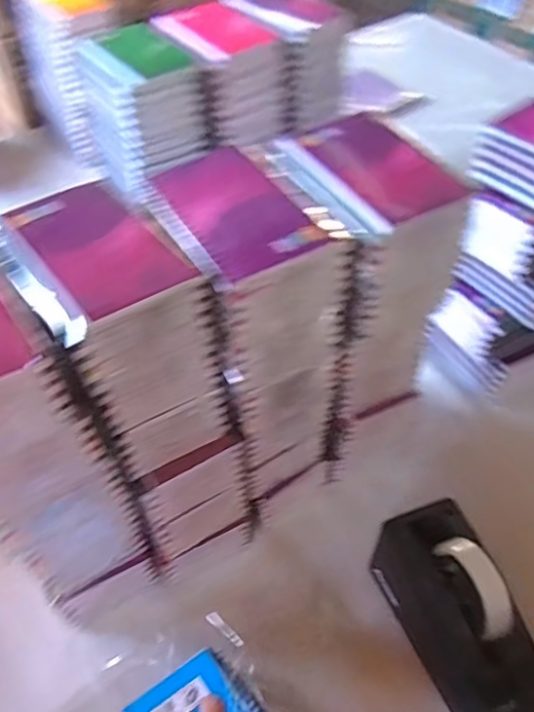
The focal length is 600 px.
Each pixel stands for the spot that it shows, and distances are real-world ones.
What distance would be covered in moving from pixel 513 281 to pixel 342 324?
0.895 feet

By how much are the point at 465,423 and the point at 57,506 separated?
0.47 metres

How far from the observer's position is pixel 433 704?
0.50 metres

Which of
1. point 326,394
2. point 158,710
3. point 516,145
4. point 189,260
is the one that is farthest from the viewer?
point 516,145

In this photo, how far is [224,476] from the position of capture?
1.690 ft

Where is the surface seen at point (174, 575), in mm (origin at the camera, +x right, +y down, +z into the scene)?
(-89, 213, 556)

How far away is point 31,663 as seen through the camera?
1.727ft

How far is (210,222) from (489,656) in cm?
39.1

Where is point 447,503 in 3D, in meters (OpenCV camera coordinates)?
(0.167, 0.138, 0.543)

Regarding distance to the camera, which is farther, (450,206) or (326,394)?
(326,394)

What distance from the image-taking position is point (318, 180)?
0.46 m

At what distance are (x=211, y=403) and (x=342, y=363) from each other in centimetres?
11.9

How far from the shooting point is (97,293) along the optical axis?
0.36 meters

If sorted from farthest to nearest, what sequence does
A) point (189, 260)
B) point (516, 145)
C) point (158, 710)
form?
point (516, 145)
point (158, 710)
point (189, 260)

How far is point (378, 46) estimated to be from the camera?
4.531 feet

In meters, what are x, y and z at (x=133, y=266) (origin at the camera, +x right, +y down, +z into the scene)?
(-0.080, -0.050, 0.376)

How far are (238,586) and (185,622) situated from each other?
0.202 ft

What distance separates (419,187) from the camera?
0.43 metres

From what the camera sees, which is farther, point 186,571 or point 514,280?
point 514,280

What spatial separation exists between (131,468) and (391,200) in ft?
0.87

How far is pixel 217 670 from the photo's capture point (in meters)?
0.46

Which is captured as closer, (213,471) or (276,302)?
(276,302)

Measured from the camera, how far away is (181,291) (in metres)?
0.38
